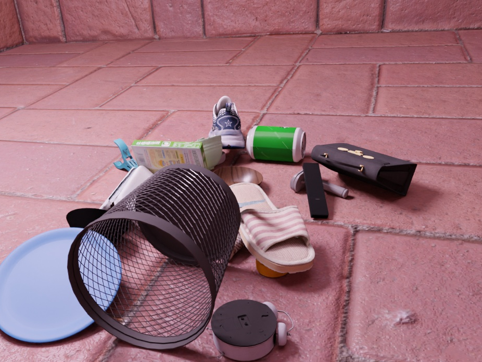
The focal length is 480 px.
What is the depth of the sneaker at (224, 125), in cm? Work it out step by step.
Edge pixels: (224, 95), (235, 148)
Real span parallel to the image plane ≈ 14.9 cm
Apparent span = sqrt((235 - 224)^2 + (148 - 95)^2) = 54 px
Depth = focal length * real span / apparent span = 480 * 14.9 / 54 = 132.4 cm
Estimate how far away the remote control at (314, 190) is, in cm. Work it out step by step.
Edge pixels: (310, 162), (320, 218)
Real span parallel to the image plane ≈ 12.0 cm
Apparent span = sqrt((320 - 310)^2 + (218 - 162)^2) = 57 px
Depth = focal length * real span / apparent span = 480 * 12.0 / 57 = 101.1 cm
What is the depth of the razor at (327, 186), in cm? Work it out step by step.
Edge pixels: (290, 182), (348, 189)
Real span parallel to the image plane ≈ 13.0 cm
Apparent span = sqrt((348 - 290)^2 + (189 - 182)^2) = 58 px
Depth = focal length * real span / apparent span = 480 * 13.0 / 58 = 107.6 cm
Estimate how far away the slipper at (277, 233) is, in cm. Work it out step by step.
Edge pixels: (253, 183), (285, 273)
Real span parallel to the image plane ≈ 17.6 cm
Apparent span = sqrt((285 - 253)^2 + (273 - 183)^2) = 96 px
Depth = focal length * real span / apparent span = 480 * 17.6 / 96 = 88.0 cm
